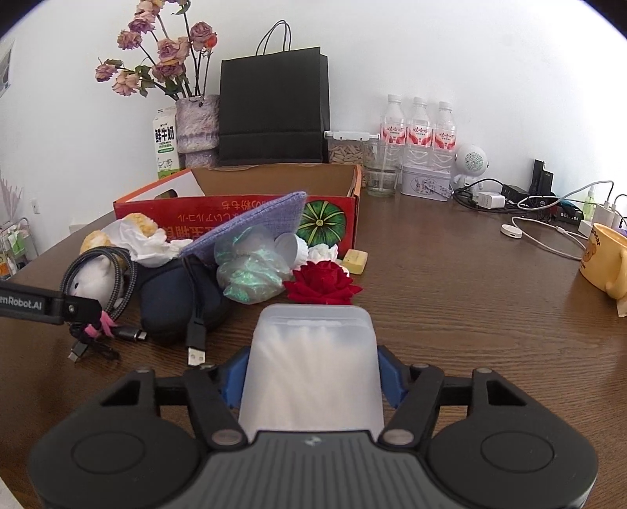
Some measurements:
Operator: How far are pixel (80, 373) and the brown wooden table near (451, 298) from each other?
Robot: Approximately 0.335 m.
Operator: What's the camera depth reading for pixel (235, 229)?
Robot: Approximately 0.197 m.
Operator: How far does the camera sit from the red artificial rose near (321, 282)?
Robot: Approximately 0.224 m.
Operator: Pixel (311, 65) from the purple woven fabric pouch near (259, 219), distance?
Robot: Approximately 0.508 m.
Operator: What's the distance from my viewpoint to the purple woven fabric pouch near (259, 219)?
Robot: Approximately 0.200 m.
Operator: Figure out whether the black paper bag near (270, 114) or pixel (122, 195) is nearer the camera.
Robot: The black paper bag near (270, 114).
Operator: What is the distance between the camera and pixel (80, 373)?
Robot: Approximately 0.169 m.
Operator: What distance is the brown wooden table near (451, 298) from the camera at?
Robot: Approximately 0.258 m.
